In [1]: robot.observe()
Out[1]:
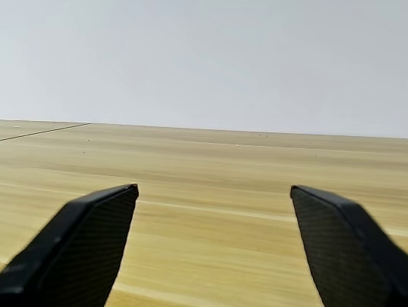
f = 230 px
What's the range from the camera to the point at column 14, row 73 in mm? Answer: 674
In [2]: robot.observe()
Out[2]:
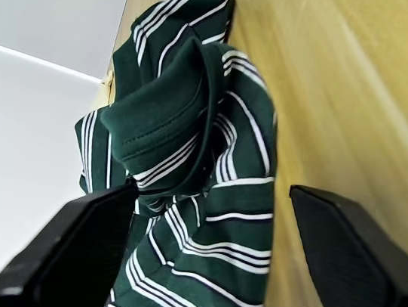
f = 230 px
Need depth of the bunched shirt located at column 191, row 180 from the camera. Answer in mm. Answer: 146
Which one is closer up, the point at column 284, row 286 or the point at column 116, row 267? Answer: point at column 116, row 267
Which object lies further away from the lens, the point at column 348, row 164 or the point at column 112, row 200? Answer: point at column 348, row 164
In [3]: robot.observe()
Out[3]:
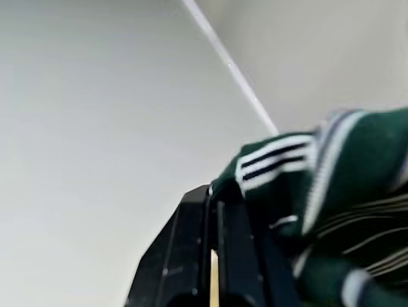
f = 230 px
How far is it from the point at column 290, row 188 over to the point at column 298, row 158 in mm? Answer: 10
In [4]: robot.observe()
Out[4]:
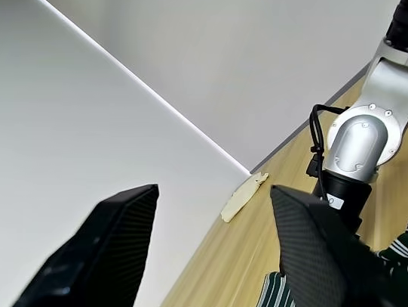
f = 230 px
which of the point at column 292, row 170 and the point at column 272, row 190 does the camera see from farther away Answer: point at column 292, row 170
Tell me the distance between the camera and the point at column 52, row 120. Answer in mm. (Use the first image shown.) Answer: 709
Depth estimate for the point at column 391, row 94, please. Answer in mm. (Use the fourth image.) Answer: 224
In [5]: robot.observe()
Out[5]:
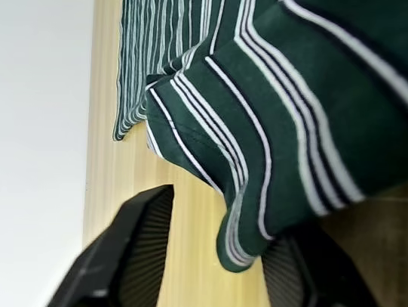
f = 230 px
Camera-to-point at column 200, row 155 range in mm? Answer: 120
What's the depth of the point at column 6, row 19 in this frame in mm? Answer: 556
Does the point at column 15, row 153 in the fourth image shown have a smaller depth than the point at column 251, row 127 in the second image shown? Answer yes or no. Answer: No
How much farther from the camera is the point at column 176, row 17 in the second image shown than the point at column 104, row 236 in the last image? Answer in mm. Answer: 148
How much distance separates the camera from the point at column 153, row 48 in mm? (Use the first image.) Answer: 560
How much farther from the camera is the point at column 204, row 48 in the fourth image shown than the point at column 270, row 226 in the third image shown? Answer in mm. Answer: 830
